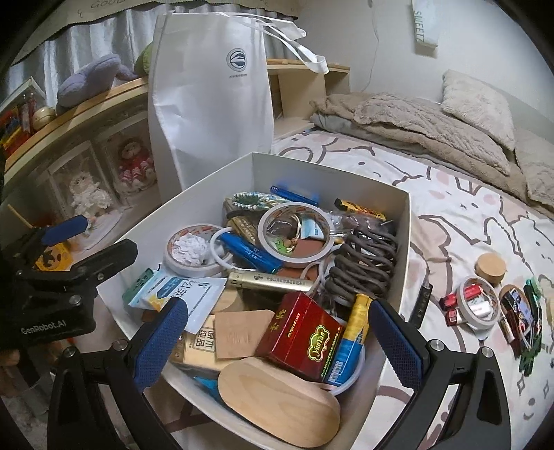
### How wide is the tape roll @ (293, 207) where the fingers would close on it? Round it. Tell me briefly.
0.09 m

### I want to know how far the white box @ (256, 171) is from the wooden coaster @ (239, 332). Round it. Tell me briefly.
~0.28 m

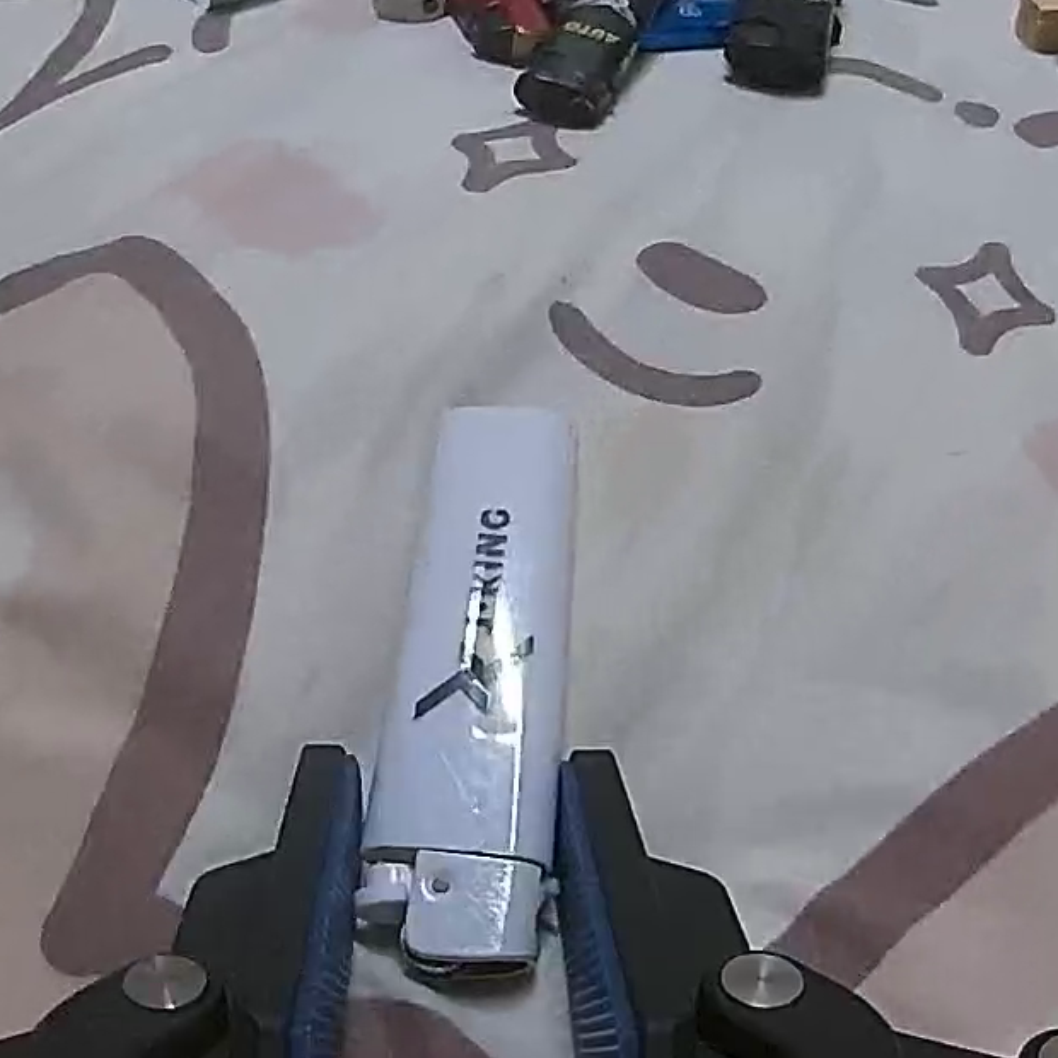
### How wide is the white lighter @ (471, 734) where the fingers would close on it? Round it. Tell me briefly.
0.02 m

